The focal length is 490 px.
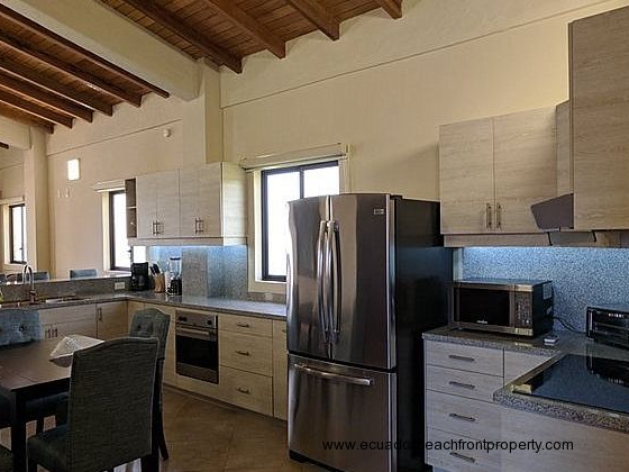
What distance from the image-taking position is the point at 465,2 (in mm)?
3353

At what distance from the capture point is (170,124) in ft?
18.4

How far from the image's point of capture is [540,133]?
2.70 m

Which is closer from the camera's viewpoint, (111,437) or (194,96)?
(111,437)

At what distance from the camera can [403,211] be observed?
9.61 ft

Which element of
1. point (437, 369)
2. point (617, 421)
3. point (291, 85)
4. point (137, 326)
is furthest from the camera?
point (291, 85)

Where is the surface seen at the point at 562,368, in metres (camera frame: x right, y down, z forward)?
(1.08, 0.58, 2.12)

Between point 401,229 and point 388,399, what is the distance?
997mm

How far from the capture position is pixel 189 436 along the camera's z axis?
371cm

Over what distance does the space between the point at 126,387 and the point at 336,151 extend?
2455mm

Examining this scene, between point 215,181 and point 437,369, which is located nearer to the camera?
point 437,369

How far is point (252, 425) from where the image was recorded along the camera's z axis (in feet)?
12.8

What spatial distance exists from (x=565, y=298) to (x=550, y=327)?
21 centimetres

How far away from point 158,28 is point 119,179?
2305 millimetres

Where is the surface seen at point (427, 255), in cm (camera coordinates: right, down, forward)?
(72, 13, 313)

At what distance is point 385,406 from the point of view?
2863mm

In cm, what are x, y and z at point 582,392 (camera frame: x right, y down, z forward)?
(97, 57, 176)

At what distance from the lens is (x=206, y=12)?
4.22m

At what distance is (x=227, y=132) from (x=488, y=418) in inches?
143

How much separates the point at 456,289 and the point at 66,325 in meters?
3.83

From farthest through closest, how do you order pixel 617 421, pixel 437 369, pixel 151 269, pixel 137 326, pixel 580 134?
pixel 151 269
pixel 137 326
pixel 437 369
pixel 580 134
pixel 617 421

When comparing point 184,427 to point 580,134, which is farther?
point 184,427

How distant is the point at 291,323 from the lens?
3.31m
